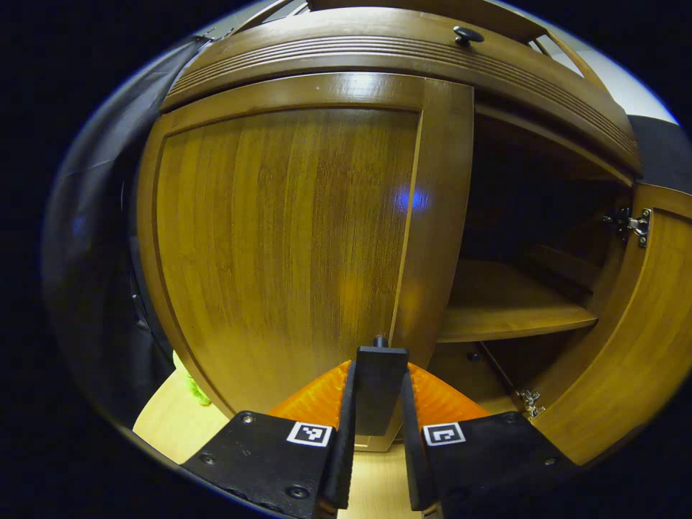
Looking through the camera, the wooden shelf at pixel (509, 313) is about 18.9 centimeters away.
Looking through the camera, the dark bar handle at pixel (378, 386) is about 11.4 centimeters away.
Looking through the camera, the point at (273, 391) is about 19.9 centimeters away.
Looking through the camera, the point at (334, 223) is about 13.2 centimeters away.
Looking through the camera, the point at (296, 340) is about 16.6 centimeters away.
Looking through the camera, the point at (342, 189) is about 12.5 centimeters away.
